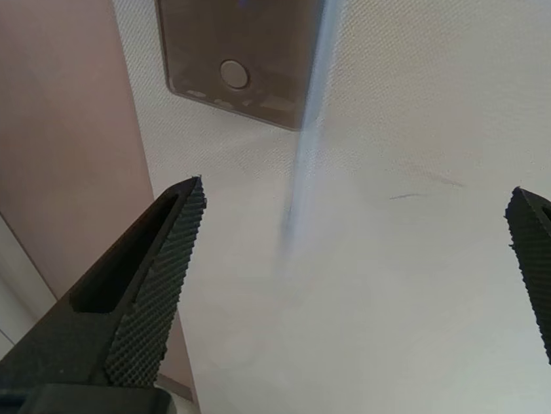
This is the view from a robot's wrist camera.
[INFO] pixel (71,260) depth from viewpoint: 0.669m
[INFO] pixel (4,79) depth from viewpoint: 0.419m
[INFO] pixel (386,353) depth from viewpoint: 0.398m
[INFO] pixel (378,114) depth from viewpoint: 0.229m
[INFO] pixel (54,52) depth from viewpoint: 0.368m
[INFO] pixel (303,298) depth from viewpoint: 0.393m
